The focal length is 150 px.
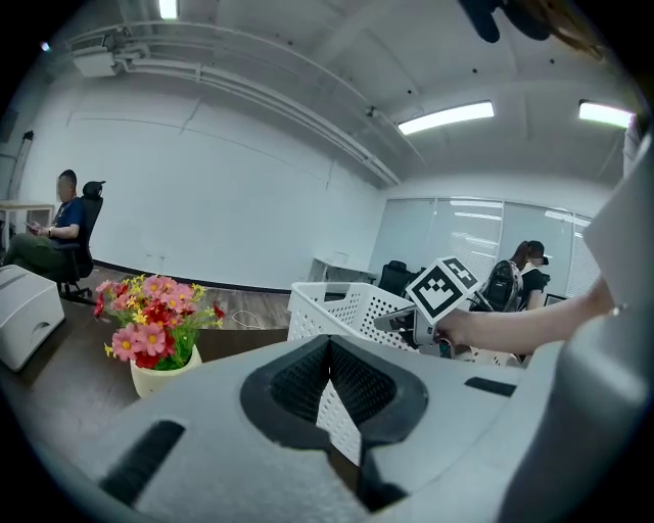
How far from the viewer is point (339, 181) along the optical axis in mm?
2674

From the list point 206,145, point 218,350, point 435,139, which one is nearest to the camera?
point 218,350

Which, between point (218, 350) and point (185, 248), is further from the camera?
point (185, 248)

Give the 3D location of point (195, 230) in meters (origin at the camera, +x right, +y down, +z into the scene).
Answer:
(-1.783, -0.407, 1.720)

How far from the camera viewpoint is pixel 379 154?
8.838 ft

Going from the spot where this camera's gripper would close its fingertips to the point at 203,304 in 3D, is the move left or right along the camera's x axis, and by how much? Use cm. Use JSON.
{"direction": "left", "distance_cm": 145.8}

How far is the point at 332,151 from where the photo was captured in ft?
8.17

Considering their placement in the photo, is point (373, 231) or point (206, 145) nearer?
point (206, 145)

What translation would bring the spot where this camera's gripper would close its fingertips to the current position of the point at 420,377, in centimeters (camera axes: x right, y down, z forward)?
(3.3, -0.3, -6.0)

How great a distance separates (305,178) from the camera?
2350mm

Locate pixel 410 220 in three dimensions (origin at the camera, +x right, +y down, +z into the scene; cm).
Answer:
(156.0, -74.1, 259.7)

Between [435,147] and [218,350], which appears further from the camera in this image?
[435,147]

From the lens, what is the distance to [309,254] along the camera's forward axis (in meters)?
2.68

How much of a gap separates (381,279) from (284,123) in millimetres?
3127

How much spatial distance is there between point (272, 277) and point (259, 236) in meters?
0.70

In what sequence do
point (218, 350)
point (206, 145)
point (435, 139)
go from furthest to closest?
point (435, 139)
point (206, 145)
point (218, 350)

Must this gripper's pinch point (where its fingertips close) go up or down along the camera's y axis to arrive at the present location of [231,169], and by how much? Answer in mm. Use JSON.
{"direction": "up", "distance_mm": 1333}

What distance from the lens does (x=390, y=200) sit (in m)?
3.01

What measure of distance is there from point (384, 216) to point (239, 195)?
107.91 inches

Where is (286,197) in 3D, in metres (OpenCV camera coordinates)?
(-0.616, -0.980, 2.275)

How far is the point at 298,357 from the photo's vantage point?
75mm

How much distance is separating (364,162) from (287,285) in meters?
2.57

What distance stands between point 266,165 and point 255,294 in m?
1.99

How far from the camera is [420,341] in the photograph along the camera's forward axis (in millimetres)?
178

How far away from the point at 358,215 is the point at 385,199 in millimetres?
768

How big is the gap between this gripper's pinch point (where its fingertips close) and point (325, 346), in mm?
17

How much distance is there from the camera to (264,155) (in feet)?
6.41
